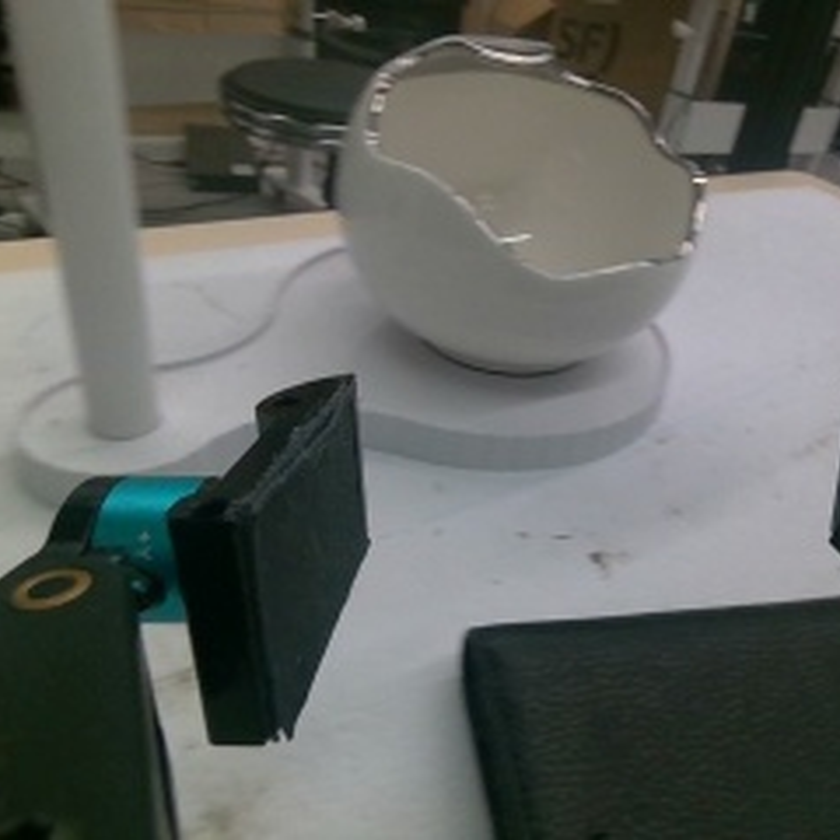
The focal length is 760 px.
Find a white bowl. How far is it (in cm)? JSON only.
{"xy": [523, 204], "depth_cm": 34.0}
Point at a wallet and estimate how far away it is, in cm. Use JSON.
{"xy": [743, 722], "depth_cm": 18.0}
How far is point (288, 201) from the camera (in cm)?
200.7
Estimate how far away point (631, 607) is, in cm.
22.5
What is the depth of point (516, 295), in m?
0.245
